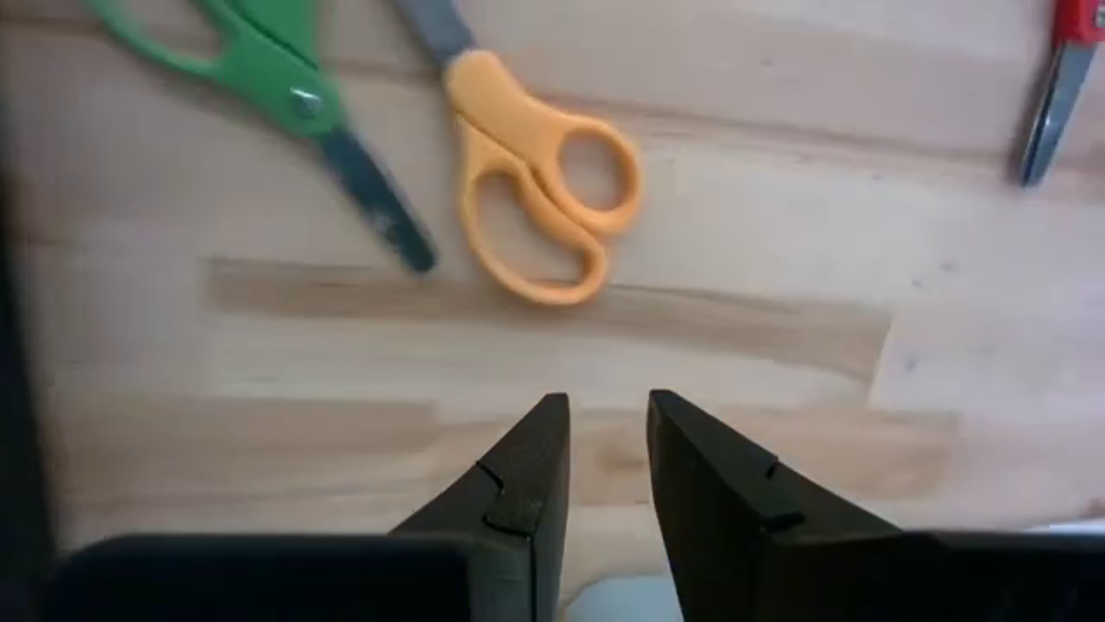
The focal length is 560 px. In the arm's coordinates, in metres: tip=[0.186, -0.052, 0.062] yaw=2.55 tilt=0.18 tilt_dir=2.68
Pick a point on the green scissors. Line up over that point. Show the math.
Green scissors: pixel (277, 87)
Where the gripper would land: (551, 308)
Error right in the image ≈ -0.071 m
Error up in the image ≈ 0.064 m
Image right, in the arm's axes = (cos(yaw), sin(yaw)) = (cos(2.55), sin(2.55)) = (-0.830, 0.558)
Image up, in the arm's axes = (-sin(yaw), cos(yaw)) = (-0.558, -0.830)
Move = error right · image right + error up · image up = -0.071 · (-0.830, 0.558) + 0.064 · (-0.558, -0.830) = (0.023, -0.093) m
Goal = tip + move = (0.186, -0.052) + (0.023, -0.093) = (0.209, -0.145) m
Length of the move = √(0.023² + (-0.093)²) = 0.096 m
Already lined up (within 0.02 m)? 0.096 ≥ 0.02, so no
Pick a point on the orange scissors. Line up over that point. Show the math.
Orange scissors: pixel (536, 173)
Where the gripper would land: (551, 308)
Error right in the image ≈ -0.003 m
Error up in the image ≈ 0.041 m
Image right, in the arm's axes = (cos(yaw), sin(yaw)) = (cos(2.55), sin(2.55)) = (-0.830, 0.558)
Image up, in the arm's axes = (-sin(yaw), cos(yaw)) = (-0.558, -0.830)
Move = error right · image right + error up · image up = -0.003 · (-0.830, 0.558) + 0.041 · (-0.558, -0.830) = (-0.020, -0.036) m
Goal = tip + move = (0.186, -0.052) + (-0.020, -0.036) = (0.166, -0.088) m
Length of the move = √((-0.020)² + (-0.036)²) = 0.041 m
Already lined up (within 0.02 m)? 0.041 ≥ 0.02, so no
